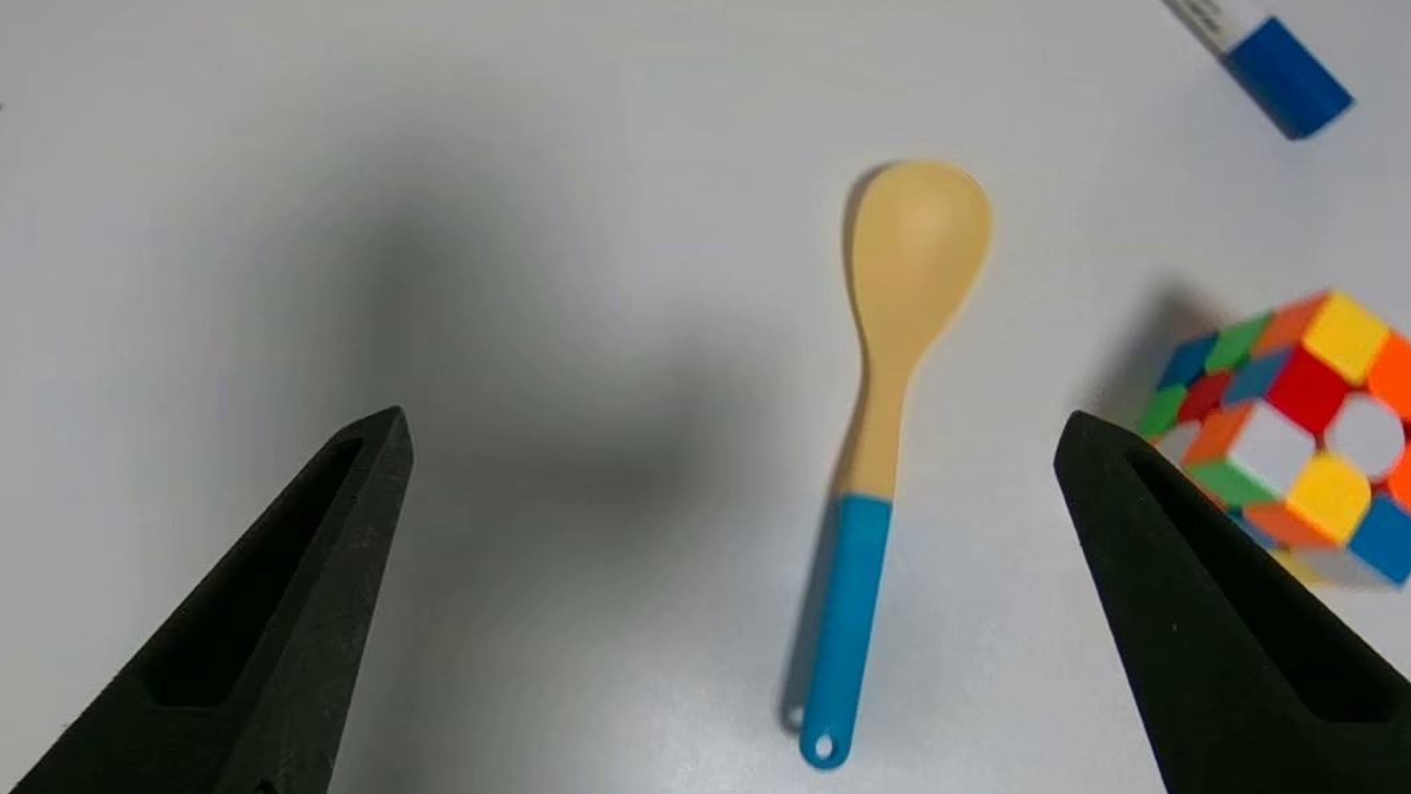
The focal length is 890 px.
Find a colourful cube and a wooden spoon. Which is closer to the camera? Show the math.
Colourful cube: pixel (1323, 435), depth: about 21.7 cm
Wooden spoon: pixel (892, 394), depth: about 26.2 cm
Compare the depths: 21.7 < 26.2
Closer: colourful cube
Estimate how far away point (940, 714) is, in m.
0.263
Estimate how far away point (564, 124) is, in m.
0.268
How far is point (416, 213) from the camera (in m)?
0.265
